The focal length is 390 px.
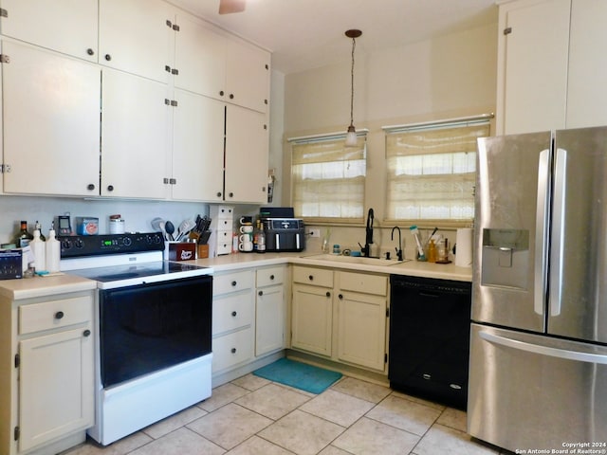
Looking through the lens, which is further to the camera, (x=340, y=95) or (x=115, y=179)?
(x=340, y=95)

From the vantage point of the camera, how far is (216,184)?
316 cm

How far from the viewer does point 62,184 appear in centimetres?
224

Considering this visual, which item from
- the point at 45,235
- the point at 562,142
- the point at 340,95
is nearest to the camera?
the point at 562,142

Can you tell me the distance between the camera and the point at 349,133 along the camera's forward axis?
125 inches

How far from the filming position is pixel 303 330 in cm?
326

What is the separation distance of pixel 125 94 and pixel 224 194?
1.05 m

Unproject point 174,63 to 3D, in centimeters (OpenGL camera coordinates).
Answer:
(-93, 117, -278)

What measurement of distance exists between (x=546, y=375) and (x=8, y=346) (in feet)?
8.60

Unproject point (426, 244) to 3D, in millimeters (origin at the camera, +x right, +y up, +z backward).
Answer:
(1023, -138, -3238)

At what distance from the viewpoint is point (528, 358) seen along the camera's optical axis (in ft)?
6.57

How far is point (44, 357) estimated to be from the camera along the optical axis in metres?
1.88

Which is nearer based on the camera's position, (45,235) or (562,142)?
(562,142)

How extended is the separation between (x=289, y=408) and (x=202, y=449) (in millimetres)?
653

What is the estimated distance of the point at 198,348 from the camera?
254 centimetres

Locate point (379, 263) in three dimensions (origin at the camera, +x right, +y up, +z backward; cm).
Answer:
(60, -28, -303)

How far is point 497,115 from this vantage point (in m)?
2.61

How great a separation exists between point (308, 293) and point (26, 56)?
2.40 metres

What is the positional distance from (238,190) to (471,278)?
1.96 meters

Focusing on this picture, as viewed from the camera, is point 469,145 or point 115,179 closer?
point 115,179

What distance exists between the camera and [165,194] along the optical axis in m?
2.79

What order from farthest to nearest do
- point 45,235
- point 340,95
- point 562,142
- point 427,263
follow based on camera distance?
1. point 340,95
2. point 427,263
3. point 45,235
4. point 562,142

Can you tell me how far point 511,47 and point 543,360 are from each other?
6.37 feet
